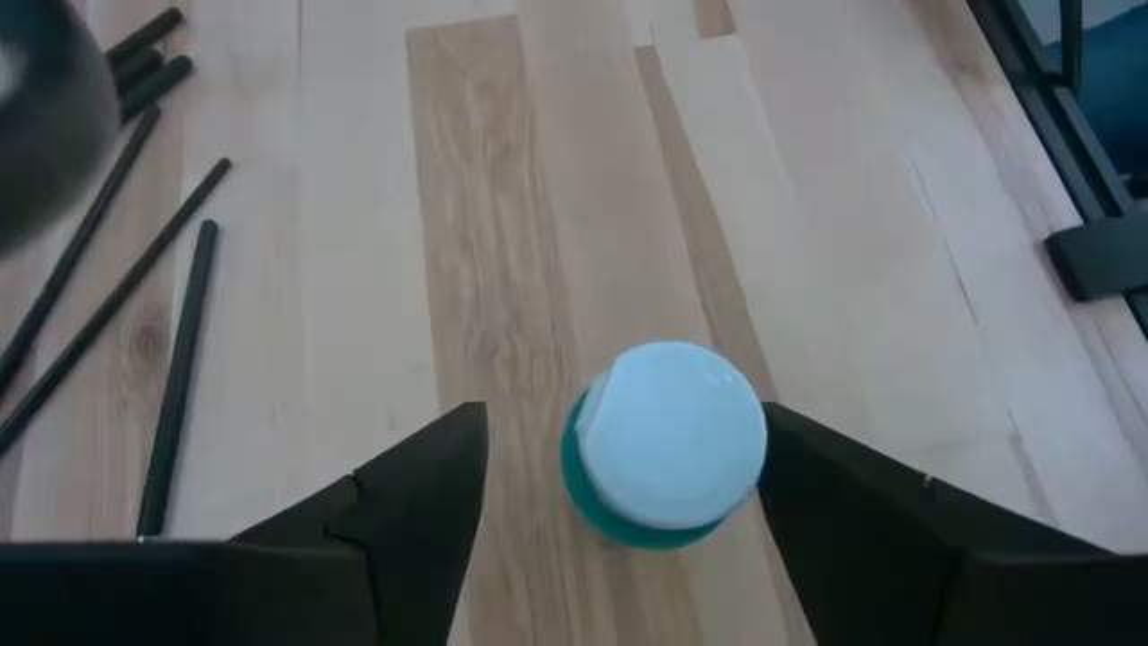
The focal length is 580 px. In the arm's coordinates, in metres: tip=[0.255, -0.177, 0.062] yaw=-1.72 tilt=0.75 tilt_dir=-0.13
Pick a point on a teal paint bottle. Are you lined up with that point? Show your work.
Teal paint bottle: pixel (662, 447)
Going straight down, the gripper lands at: (631, 430)
Error right in the image ≈ 0.002 m
Error up in the image ≈ -0.009 m
Image right, in the arm's axes = (cos(yaw), sin(yaw)) = (cos(-1.72), sin(-1.72)) = (-0.149, -0.989)
Image up, in the arm's axes = (-sin(yaw), cos(yaw)) = (0.989, -0.149)
Move = error right × image right + error up × image up = 0.002 × (-0.149, -0.989) + (-0.009) × (0.989, -0.149) = (-0.009, -0.001) m
Goal = tip + move = (0.255, -0.177) + (-0.009, -0.001) = (0.246, -0.178) m
Length of the move = √((-0.009)² + (-0.001)²) = 0.009 m
Lined up (within 0.02 m)? 0.009 < 0.02, so yes
